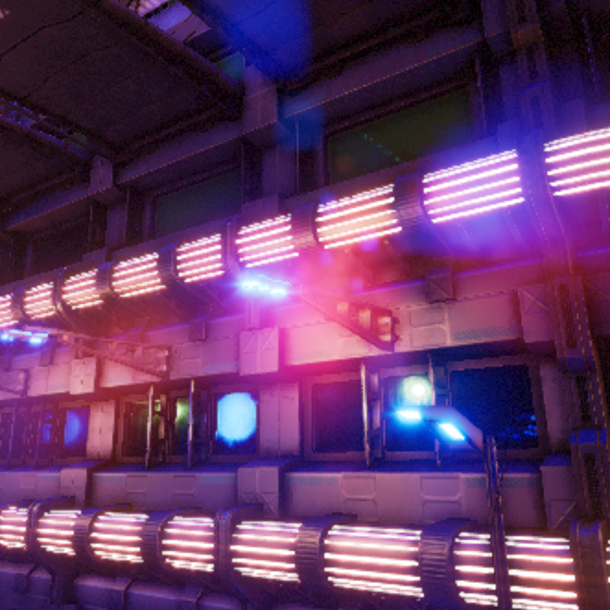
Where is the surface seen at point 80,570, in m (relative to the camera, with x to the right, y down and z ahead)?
(-4.30, 5.08, 12.33)

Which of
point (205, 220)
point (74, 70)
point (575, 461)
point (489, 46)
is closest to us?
point (575, 461)

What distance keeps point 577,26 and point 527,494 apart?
671cm

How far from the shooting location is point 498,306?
7.99m

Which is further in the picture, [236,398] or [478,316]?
[236,398]

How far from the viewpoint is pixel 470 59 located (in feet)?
29.9

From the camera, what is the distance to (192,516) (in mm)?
10302

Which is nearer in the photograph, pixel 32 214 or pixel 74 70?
pixel 74 70

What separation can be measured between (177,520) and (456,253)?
6.19m

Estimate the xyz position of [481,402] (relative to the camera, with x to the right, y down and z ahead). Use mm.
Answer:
(2627, 1404, 8675)

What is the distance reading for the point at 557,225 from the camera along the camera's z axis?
7273 millimetres

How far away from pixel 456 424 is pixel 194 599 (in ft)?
21.9

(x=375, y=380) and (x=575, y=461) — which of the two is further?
(x=375, y=380)

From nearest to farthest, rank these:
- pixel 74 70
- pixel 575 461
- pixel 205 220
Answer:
pixel 575 461 < pixel 74 70 < pixel 205 220

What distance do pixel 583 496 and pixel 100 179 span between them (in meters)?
12.2

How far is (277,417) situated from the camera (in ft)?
34.7

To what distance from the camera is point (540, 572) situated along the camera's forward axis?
6465 mm

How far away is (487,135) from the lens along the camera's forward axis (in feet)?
28.2

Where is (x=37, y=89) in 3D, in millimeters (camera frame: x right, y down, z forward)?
(-5282, -4337, 11782)

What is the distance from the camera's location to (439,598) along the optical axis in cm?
711

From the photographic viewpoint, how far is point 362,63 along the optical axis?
10.1m

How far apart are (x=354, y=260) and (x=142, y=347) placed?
15.3 feet

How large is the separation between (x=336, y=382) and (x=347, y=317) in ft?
8.21
